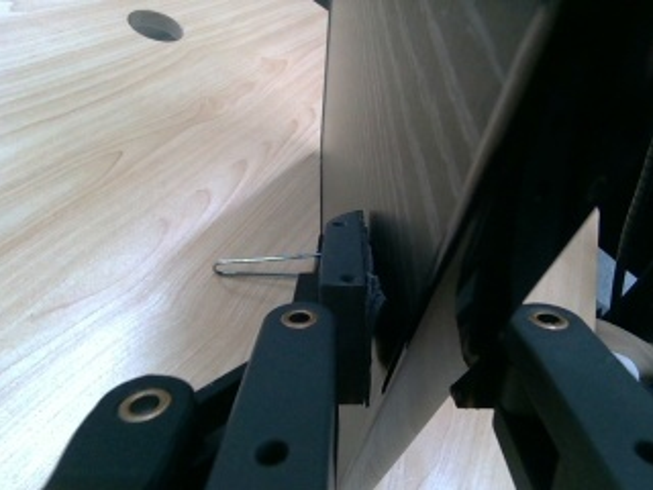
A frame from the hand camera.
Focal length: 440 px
From the camera's viewpoint, the farther of the surface at (52, 352) and the surface at (186, 299) is the surface at (186, 299).
The real-world distance between the surface at (186, 299) and the surface at (313, 109) is approximately 25.0 centimeters.
Depth comparison of the surface at (319, 186) and the surface at (566, 23): the farther is the surface at (319, 186).
Looking at the surface at (454, 45) and the surface at (313, 109), the one further back is the surface at (313, 109).
From the lens, the surface at (211, 444) is about 6.6 centimeters away.
